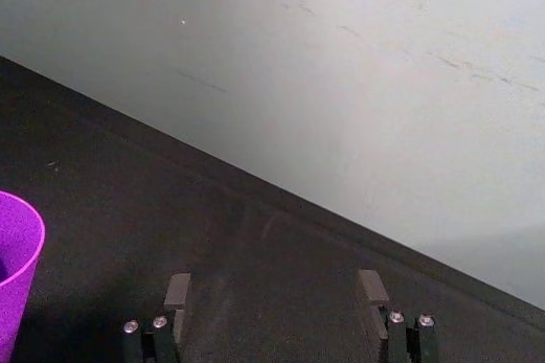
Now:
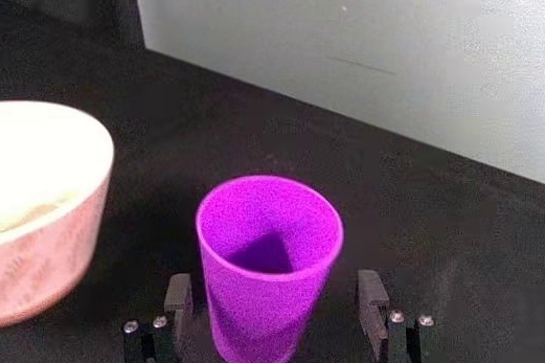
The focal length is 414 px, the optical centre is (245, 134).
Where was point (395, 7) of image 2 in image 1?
[229, 29]
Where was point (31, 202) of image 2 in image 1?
out of view
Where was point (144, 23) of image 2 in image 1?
out of view
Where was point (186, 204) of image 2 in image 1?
out of view
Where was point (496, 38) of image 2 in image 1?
[311, 71]
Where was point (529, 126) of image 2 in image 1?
[333, 152]
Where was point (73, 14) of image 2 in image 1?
out of view
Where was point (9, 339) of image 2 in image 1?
out of view
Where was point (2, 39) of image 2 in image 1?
out of view
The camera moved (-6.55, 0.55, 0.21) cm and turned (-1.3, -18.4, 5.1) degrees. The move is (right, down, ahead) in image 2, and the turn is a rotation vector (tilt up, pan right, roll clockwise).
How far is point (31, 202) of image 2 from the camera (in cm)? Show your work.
Same point in image 1: out of view, so can't triangulate
Estimated depth: about 28.4 cm
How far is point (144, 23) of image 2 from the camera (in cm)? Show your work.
Same point in image 1: out of view, so can't triangulate
Estimated depth: about 98.4 cm
